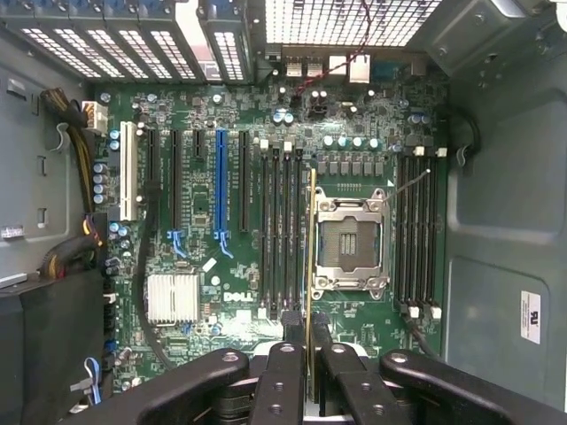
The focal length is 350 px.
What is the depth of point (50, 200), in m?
0.27
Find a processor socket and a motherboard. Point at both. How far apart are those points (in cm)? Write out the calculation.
Processor socket: at (353, 226), depth: about 31.9 cm
Motherboard: at (233, 152), depth: about 31.7 cm
Difference in the image plane: about 12.8 cm
Depth difference = 31.9 - 31.7 = 0.2 cm
Distance = sqrt(difference in the image plane^2 + depth difference^2) = sqrt(12.8^2 + 0.2^2) = 12.8 cm
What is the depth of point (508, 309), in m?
0.24
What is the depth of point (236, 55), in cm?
25.3
